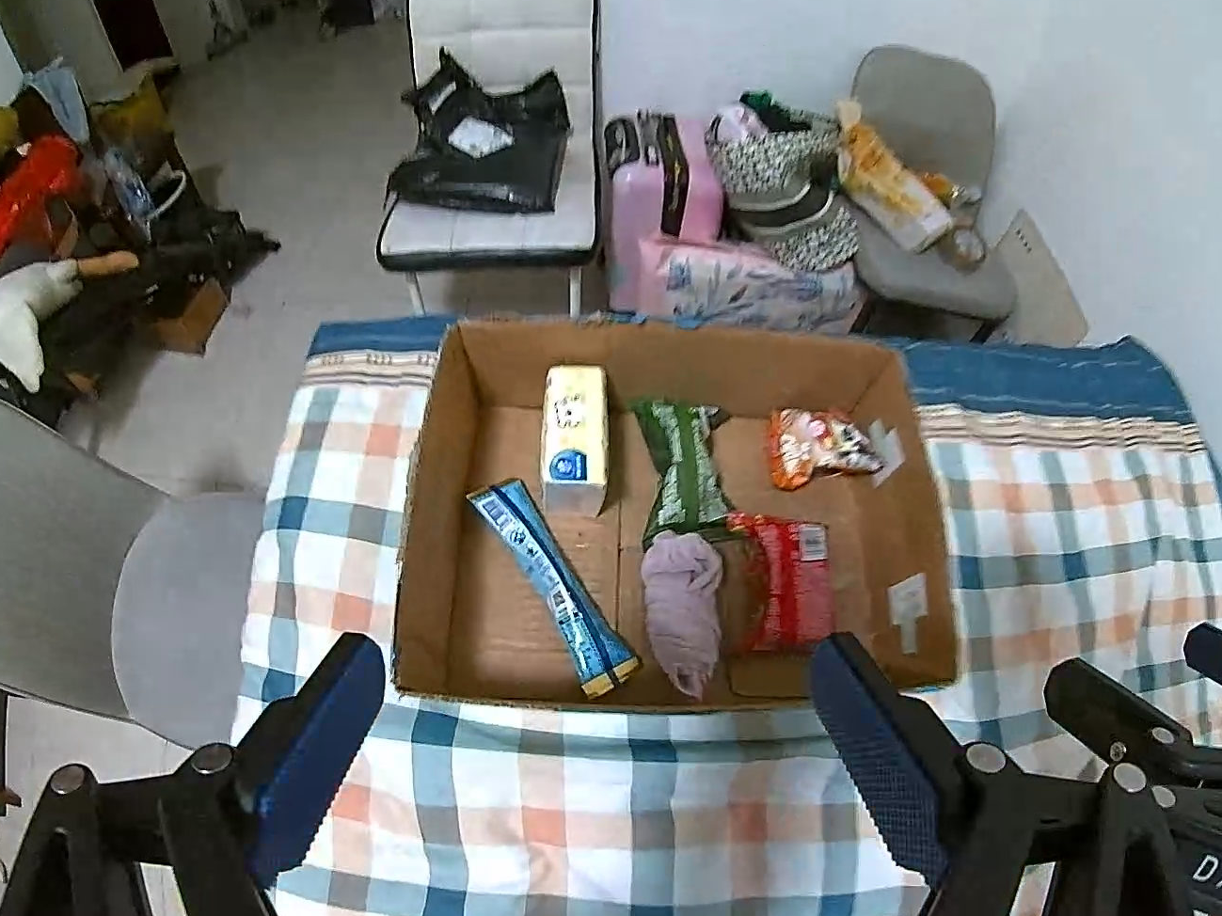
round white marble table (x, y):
no round white marble table in view
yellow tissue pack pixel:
(577, 438)
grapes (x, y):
no grapes in view
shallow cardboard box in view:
yes
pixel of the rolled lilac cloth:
(685, 596)
